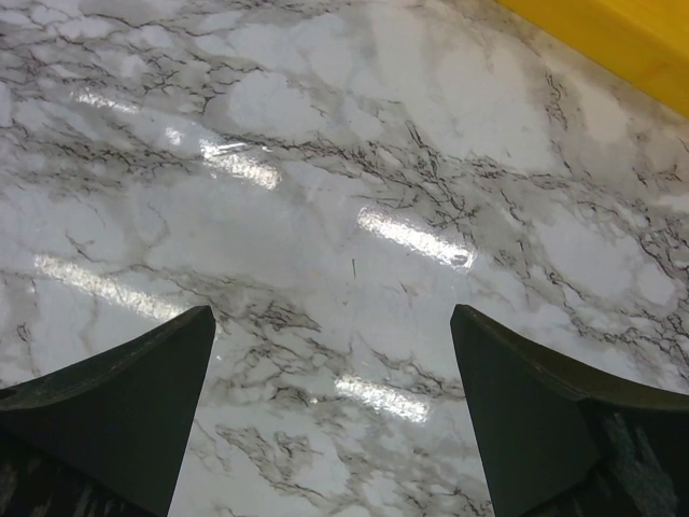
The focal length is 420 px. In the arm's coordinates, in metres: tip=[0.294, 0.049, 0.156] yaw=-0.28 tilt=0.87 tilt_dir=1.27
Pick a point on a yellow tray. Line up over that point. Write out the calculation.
Yellow tray: at (637, 38)
Where the gripper would land: (332, 288)
Gap right in the image ≈ 0.176 m
Gap up in the image ≈ 0.145 m
Image right, in the arm's axes = (cos(yaw), sin(yaw)) = (cos(-0.28), sin(-0.28)) = (0.961, -0.276)
Image up, in the arm's axes = (-sin(yaw), cos(yaw)) = (0.276, 0.961)
Move = gap right × image right + gap up × image up = 0.176 × (0.961, -0.276) + 0.145 × (0.276, 0.961) = (0.209, 0.091) m
Goal = tip + move = (0.294, 0.049) + (0.209, 0.091) = (0.503, 0.140) m
Length of the move = √(0.209² + 0.091²) = 0.228 m
Lined up to begin with (within 0.02 m)? 0.228 ≥ 0.02, so no
